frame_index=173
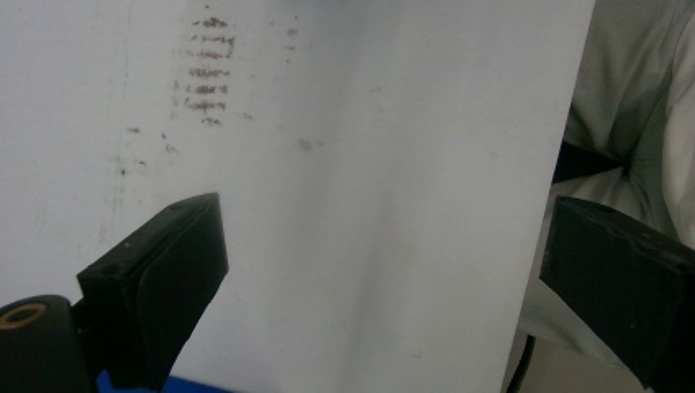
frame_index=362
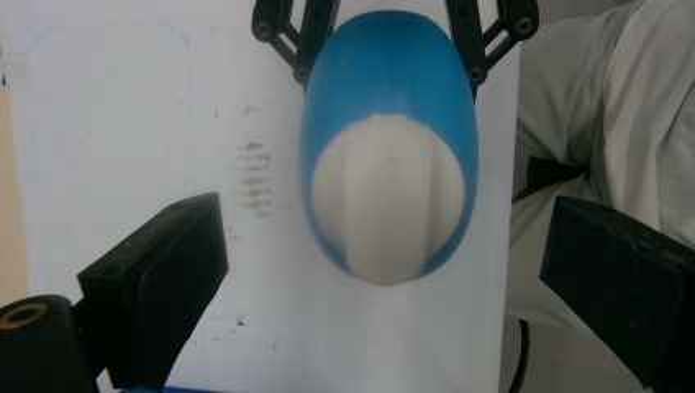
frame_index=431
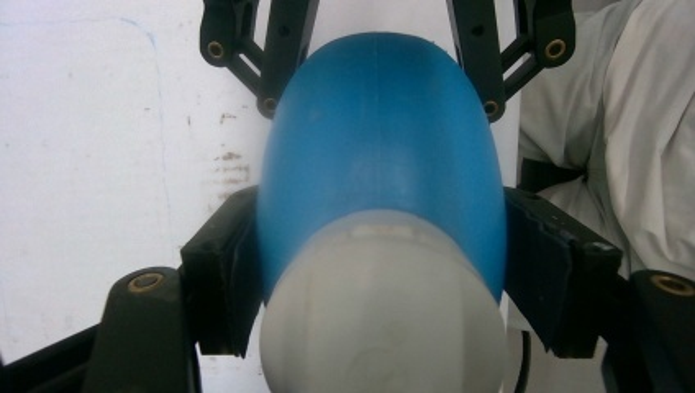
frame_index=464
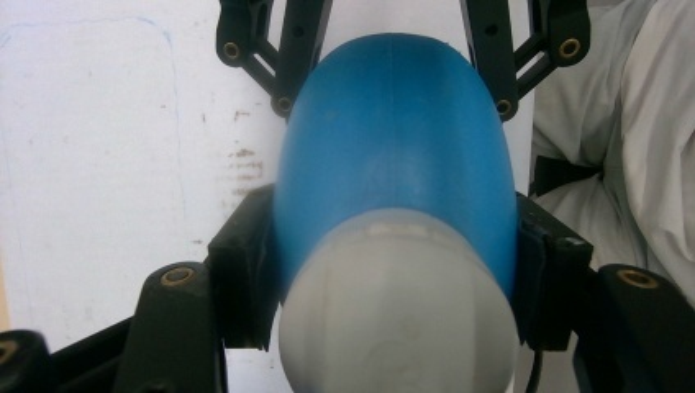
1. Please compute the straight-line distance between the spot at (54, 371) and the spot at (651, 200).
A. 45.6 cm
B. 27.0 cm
A
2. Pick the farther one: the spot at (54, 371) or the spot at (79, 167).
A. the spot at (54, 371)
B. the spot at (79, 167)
B
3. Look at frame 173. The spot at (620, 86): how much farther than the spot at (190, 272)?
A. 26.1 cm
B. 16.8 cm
A
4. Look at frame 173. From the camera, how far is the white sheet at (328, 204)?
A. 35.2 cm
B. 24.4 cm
B
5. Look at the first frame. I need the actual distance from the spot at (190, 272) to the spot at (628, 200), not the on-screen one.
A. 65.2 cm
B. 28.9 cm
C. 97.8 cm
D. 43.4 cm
D
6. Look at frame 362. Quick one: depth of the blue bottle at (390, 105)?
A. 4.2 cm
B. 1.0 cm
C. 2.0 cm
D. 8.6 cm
D
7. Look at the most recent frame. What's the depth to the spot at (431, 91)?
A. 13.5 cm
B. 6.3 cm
B
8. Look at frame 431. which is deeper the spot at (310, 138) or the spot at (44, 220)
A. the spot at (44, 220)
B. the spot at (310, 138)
A
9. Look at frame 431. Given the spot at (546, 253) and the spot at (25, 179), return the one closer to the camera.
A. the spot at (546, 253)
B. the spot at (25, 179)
A
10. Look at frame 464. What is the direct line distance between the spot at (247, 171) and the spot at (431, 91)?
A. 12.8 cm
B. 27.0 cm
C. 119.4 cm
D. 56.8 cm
B
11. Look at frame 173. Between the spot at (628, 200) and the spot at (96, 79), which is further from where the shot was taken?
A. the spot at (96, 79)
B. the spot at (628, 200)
B
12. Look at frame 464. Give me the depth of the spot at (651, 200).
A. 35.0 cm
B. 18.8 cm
A
